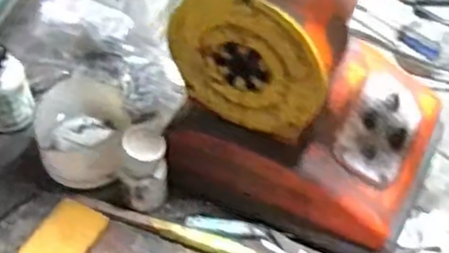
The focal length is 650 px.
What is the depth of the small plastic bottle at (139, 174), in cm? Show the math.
Edges: (143, 126), (143, 212)
Physical size ≈ 7.7 cm
Apparent size = 212 - 126 = 86 px
Distance = focal length · physical size / apparent size = 650 · 7.7 / 86 = 58.2 cm
